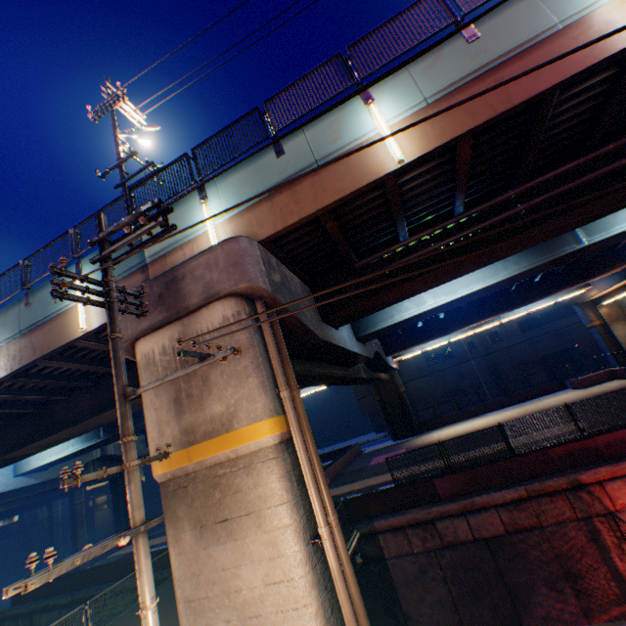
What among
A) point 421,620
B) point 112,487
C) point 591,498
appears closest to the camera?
point 591,498

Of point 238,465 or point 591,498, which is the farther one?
point 591,498

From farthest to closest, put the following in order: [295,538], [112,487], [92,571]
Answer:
[112,487] → [92,571] → [295,538]

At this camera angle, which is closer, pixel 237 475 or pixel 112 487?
pixel 237 475

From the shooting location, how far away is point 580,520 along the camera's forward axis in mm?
11078

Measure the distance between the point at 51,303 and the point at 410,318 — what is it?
14305mm

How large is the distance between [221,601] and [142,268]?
26.9ft

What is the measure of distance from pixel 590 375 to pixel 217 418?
1282 inches

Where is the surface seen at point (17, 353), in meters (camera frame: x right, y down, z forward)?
(-9.93, 1.36, 10.50)

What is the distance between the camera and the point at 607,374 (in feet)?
85.9

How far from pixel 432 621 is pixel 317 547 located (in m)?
10.5

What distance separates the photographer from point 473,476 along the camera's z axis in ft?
41.2

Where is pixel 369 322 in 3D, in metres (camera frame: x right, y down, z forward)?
(2.80, 0.46, 15.59)

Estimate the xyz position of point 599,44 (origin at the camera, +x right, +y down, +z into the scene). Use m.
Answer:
(5.60, -5.25, 6.12)

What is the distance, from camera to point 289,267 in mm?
9531

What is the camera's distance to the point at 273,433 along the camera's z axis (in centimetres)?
615

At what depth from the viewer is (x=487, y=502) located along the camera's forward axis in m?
11.9

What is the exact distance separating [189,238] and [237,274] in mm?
2830

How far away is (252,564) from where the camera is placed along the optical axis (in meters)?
5.73

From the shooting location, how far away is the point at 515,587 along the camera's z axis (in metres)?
11.3

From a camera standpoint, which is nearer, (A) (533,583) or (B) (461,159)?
(B) (461,159)

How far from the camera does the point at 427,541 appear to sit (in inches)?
491

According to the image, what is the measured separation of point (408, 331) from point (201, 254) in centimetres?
2120
